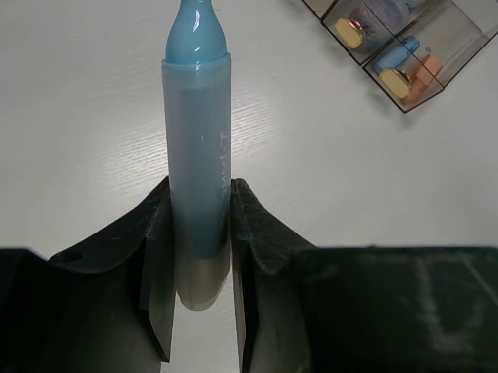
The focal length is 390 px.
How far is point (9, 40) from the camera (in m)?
0.382
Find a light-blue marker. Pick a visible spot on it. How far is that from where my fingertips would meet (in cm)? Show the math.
Where the fingertips would meet: at (205, 184), depth ≈ 14.9 cm
Light-blue marker: at (196, 64), depth ≈ 9.2 cm
Forward = object depth - fingertip depth = 9.2 - 14.9 = -5.7 cm
Right of the fingertips ≈ 0.0 cm
Down from the fingertips ≈ -3.5 cm
Distance = √(forward² + right² + down²) = √((-5.7)² + 0.0² + (-3.5)²) = 6.7 cm
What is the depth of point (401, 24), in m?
0.450
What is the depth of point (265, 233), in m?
0.090
